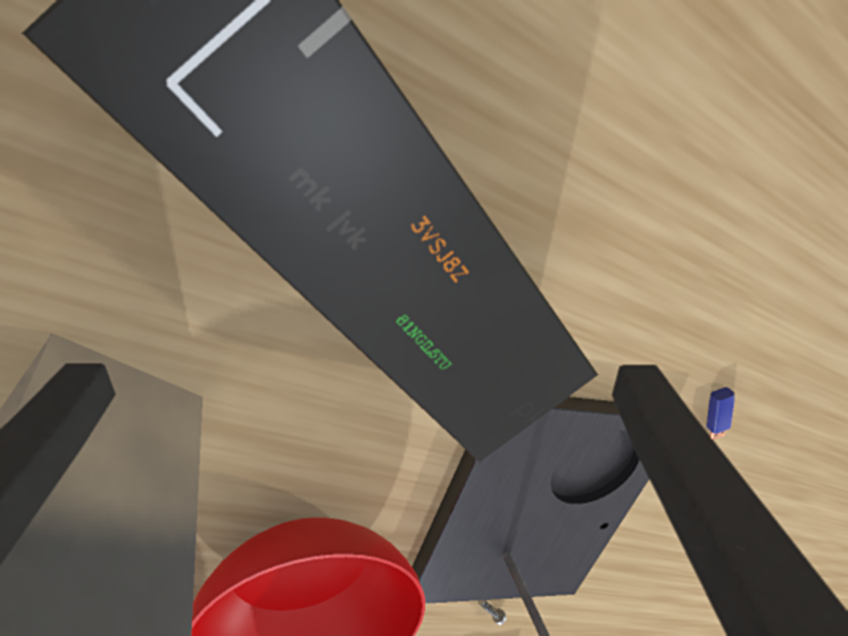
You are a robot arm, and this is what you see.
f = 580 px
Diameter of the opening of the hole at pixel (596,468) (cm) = 4.6cm
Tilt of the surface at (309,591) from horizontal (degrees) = 0 deg
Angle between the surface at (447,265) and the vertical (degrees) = 90 deg
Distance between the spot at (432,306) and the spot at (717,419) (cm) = 19.6cm
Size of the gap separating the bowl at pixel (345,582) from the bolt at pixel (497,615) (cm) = 6.9cm
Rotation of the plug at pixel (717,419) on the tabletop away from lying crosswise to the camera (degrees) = 78 deg
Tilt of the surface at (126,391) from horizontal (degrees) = 90 deg
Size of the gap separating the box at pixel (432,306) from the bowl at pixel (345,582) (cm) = 5.7cm
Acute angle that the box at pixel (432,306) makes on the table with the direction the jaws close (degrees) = 54 deg
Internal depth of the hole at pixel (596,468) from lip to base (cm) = 0.5cm
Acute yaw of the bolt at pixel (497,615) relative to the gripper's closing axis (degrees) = 58 deg
